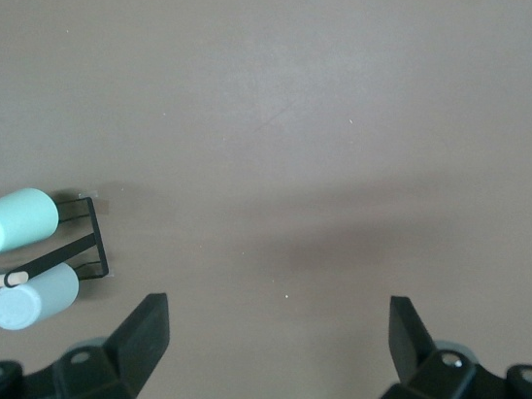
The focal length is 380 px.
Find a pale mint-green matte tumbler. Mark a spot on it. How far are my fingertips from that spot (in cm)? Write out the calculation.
Where the fingertips would meet: pixel (282, 304), depth ≈ 16.4 cm
Pale mint-green matte tumbler: pixel (25, 214), depth ≈ 48.0 cm
Ahead = object depth − fingertip depth = 48.0 − 16.4 = 31.6 cm
Right of the fingertips ≈ -35.3 cm
Down from the fingertips ≈ 0.0 cm
Straight-line distance = √(ahead² + right² + down²) = √(31.6² + (-35.3)² + 0.0²) = 47.4 cm
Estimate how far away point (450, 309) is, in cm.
60.7
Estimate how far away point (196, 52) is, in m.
0.57
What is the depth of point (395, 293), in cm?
60.6
